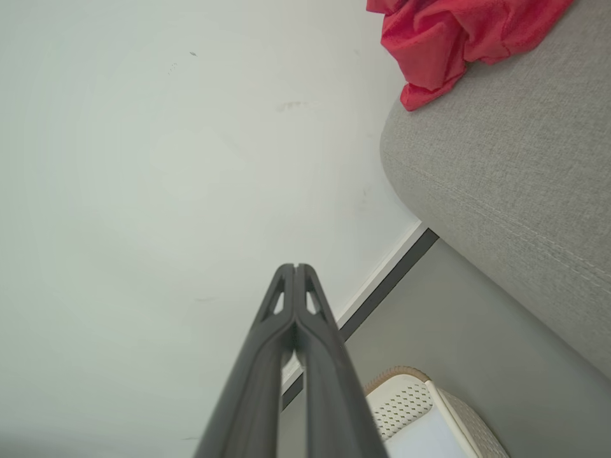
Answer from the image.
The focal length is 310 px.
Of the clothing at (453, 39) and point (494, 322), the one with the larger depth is point (494, 322).
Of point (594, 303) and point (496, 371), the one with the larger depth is point (496, 371).
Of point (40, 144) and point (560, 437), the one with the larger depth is point (40, 144).
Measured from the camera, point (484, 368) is 19.4 inches away.
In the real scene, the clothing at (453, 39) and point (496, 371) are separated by 18.9 inches, point to point.
